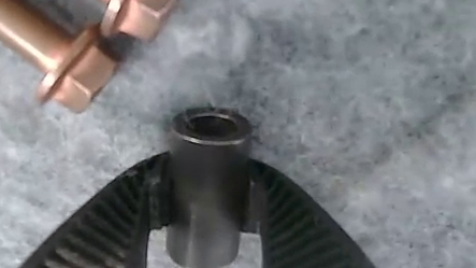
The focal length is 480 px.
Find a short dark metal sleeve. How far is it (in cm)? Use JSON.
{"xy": [210, 138], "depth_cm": 10.3}
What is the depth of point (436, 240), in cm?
12.9
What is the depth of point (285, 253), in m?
0.09
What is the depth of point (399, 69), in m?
0.11
